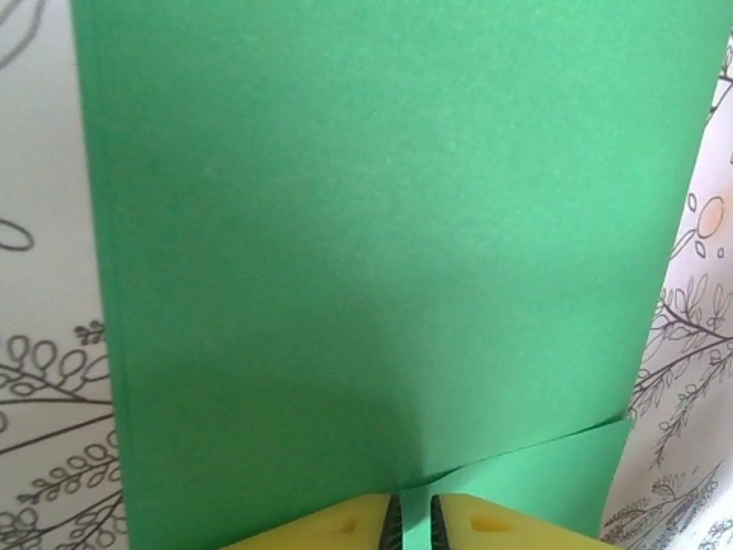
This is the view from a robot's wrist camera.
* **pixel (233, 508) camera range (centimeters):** 7.5
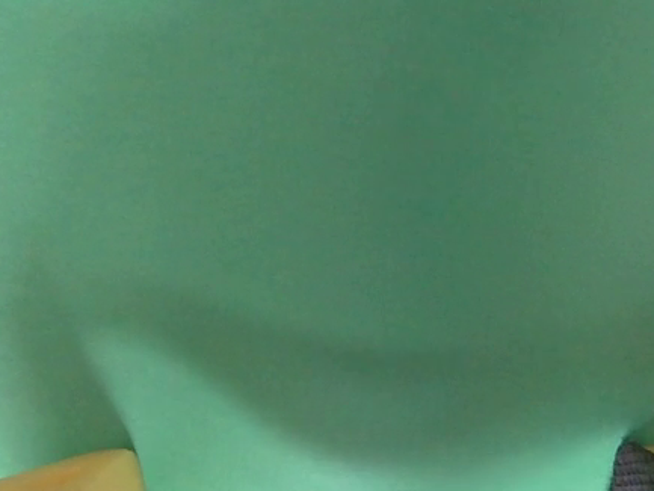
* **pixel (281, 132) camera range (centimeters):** 7.0
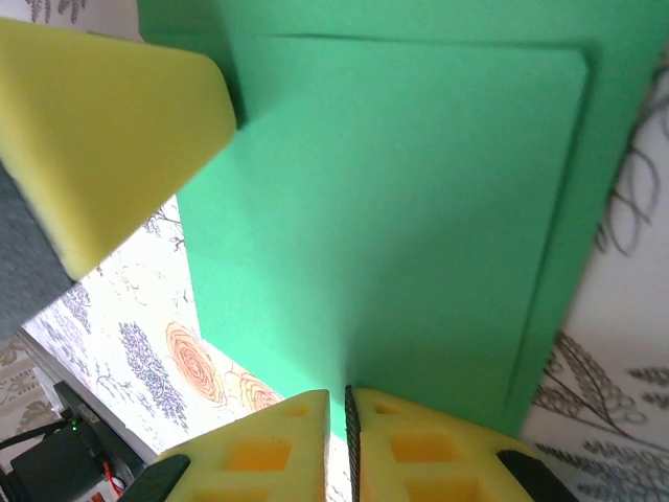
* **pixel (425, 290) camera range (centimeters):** 6.8
